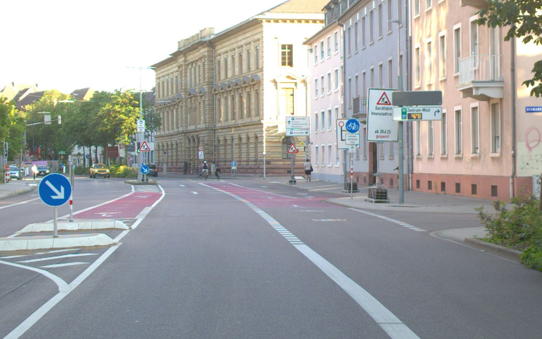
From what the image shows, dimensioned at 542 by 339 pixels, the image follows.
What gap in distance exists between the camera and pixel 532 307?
1299 centimetres

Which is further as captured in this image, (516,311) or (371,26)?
(371,26)

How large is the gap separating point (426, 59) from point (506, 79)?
14504 millimetres

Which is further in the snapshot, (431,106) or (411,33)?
(411,33)

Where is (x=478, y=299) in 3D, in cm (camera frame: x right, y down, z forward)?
(239, 148, 1366)

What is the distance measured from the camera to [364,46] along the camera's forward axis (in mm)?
77389

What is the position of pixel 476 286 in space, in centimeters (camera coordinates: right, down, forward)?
(261, 147, 1507)

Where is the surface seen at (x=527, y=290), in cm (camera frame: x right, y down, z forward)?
(316, 148, 1458)

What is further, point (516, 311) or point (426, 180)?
point (426, 180)

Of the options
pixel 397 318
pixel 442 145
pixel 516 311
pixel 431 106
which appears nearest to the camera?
pixel 397 318

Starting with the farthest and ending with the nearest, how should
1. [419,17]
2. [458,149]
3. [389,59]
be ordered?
1. [389,59]
2. [419,17]
3. [458,149]

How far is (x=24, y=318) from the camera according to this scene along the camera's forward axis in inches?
455

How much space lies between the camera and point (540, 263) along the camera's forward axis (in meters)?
17.3

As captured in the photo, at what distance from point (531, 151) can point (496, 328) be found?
30.3m

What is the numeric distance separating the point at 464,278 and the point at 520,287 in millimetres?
1175

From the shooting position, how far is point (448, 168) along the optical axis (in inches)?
2112

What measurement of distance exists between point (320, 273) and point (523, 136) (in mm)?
26134

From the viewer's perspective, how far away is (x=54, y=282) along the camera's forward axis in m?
15.0

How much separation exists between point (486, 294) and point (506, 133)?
101 ft

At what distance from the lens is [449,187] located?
53075mm

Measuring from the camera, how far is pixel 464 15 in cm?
5008

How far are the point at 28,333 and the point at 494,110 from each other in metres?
36.5

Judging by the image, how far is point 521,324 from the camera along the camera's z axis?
37.9ft
